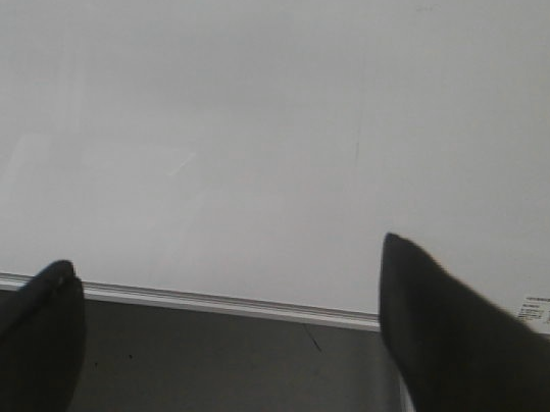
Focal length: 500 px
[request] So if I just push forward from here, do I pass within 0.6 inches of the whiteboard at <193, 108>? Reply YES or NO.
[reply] NO
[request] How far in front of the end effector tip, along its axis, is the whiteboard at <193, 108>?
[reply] 22.2 centimetres
